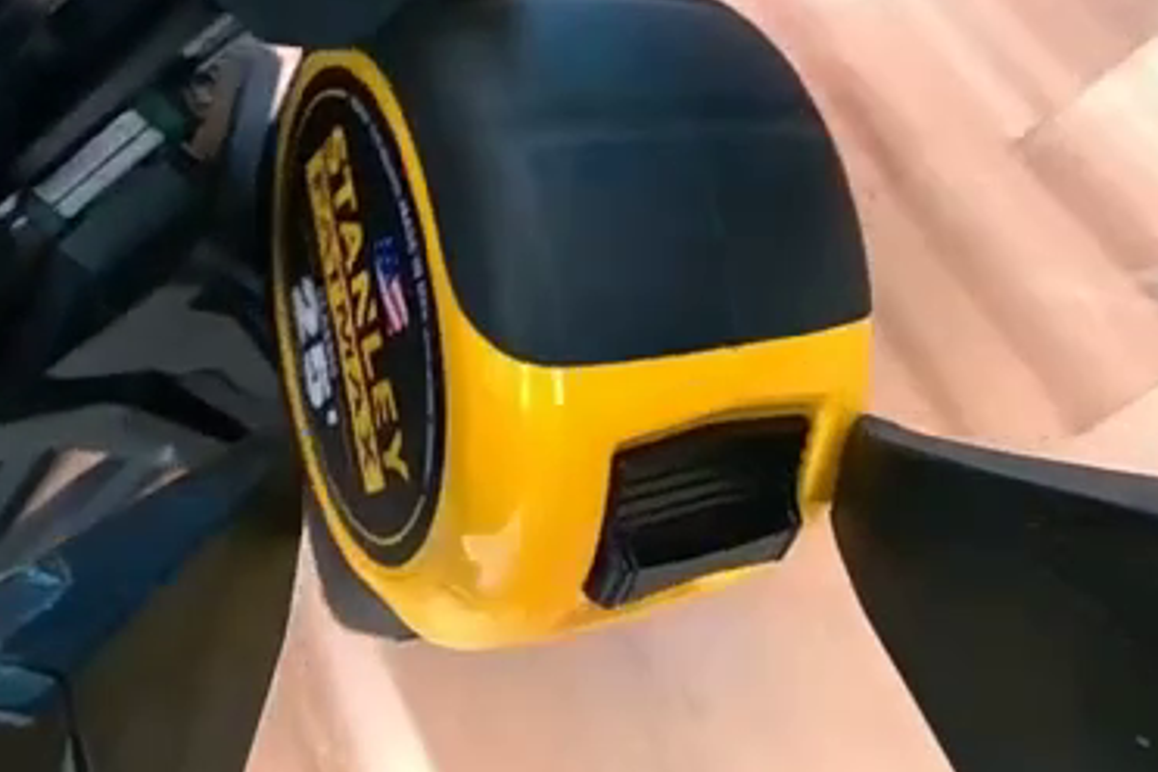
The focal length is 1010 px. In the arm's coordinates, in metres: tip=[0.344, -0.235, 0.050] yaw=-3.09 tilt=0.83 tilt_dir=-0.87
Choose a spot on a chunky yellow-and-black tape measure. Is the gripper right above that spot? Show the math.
Chunky yellow-and-black tape measure: at (555, 315)
Where the gripper would land: (578, 484)
Error right in the picture ≈ 0.011 m, ignoring height (the point only appears left of the landing spot because of the viewpoint)
Error up in the picture ≈ 0.012 m
Picture right, in the arm's axes = (cos(yaw), sin(yaw)) = (cos(-3.09), sin(-3.09)) = (-0.999, -0.052)
Picture up, in the arm's axes = (-sin(yaw), cos(yaw)) = (0.052, -0.999)
Move = error right × picture right + error up × picture up = 0.011 × (-0.999, -0.052) + 0.012 × (0.052, -0.999) = (-0.010, -0.013) m
Target = tip + move = (0.344, -0.235) + (-0.010, -0.013) = (0.334, -0.248) m
Distance to move = √((-0.010)² + (-0.013)²) = 0.016 m
Lined up (within 0.02 m)? 0.016 < 0.02, so yes
